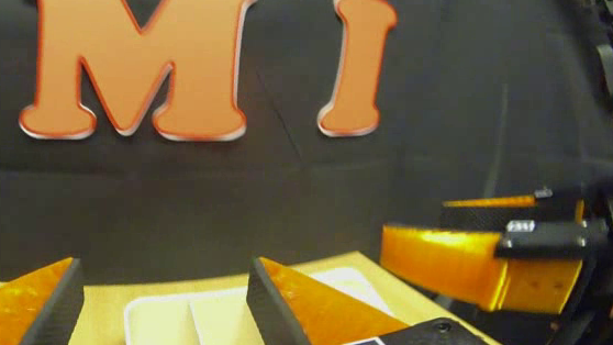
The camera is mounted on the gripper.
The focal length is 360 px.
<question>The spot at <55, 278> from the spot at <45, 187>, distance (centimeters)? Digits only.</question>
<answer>47.7</answer>
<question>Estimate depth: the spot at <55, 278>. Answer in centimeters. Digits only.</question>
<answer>10.0</answer>
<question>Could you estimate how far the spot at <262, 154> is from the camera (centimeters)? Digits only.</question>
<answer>62.7</answer>
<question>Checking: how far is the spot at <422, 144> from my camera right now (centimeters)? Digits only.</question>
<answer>76.4</answer>
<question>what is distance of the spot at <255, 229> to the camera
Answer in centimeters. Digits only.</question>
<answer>71.0</answer>
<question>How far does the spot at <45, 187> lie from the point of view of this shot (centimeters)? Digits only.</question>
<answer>44.9</answer>
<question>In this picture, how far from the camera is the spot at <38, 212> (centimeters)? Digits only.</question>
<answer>46.4</answer>
